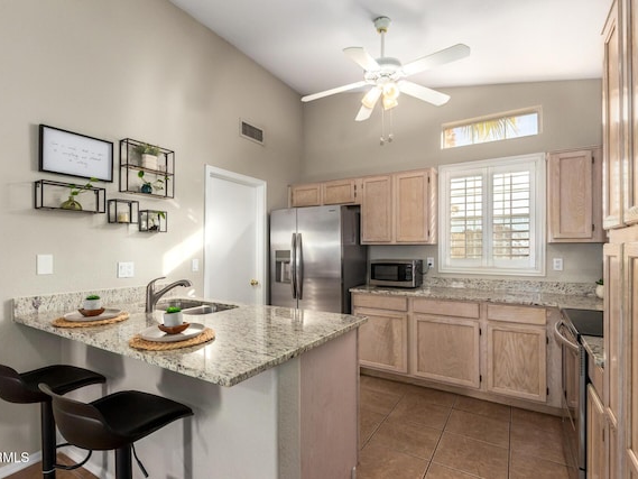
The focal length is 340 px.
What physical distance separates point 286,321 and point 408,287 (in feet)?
7.00

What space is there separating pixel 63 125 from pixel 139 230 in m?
0.89

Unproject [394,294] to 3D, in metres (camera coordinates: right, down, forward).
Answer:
(0.76, 0.56, 3.50)

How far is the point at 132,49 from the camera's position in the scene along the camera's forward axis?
270cm

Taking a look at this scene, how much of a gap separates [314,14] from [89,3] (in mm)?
1703

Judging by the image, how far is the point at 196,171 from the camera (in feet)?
10.6

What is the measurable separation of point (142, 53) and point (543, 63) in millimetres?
3462

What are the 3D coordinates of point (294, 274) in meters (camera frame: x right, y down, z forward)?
(-0.29, 0.40, 3.91)

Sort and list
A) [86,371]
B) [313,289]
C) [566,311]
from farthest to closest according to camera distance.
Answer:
1. [313,289]
2. [566,311]
3. [86,371]

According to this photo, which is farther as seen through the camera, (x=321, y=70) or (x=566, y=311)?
(x=321, y=70)

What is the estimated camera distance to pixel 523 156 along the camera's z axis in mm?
3450

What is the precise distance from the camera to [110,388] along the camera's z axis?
74.6 inches

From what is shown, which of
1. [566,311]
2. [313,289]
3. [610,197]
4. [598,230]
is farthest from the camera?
[313,289]

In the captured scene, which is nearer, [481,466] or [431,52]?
[481,466]

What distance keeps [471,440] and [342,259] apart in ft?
6.29

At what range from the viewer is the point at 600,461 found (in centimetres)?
148

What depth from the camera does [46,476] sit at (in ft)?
5.37

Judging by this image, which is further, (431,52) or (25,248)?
(431,52)

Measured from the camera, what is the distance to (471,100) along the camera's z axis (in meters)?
3.81

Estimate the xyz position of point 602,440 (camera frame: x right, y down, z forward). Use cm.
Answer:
(117, 83, 144)

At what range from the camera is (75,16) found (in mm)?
2341

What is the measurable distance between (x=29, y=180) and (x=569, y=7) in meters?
3.69

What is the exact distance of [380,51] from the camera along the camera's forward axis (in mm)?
3196
